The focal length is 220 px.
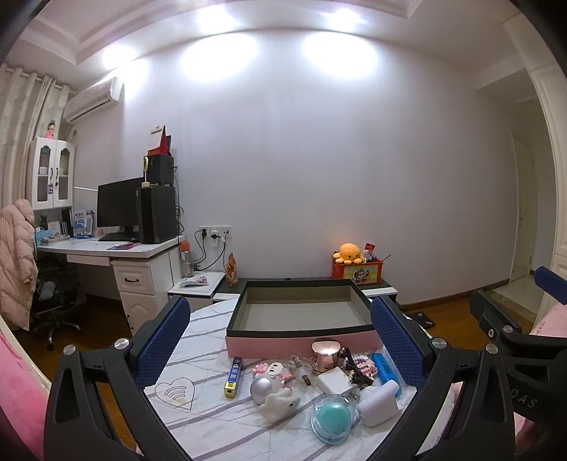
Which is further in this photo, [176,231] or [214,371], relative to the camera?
[176,231]

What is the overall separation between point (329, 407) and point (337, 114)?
1713mm

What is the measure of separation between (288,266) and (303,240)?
217mm

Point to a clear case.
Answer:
(333, 418)

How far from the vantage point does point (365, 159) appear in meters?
1.495

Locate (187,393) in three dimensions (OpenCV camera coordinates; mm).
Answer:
(-132, 232, 235)

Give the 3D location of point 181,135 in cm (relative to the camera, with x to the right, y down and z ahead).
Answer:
(-75.4, -76.4, 146.2)

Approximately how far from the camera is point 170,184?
138.9cm

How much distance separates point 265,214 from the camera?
155.3cm

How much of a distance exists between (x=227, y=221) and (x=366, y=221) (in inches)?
40.90

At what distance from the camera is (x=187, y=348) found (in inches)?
13.60

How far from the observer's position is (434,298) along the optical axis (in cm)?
166.6

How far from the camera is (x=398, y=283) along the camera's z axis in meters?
1.639

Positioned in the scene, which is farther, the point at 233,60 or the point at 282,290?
the point at 233,60

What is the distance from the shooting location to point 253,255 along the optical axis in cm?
159.2

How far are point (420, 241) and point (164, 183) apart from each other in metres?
2.039

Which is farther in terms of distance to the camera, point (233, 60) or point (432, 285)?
point (432, 285)

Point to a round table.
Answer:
(198, 422)

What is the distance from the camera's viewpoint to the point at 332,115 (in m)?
1.444
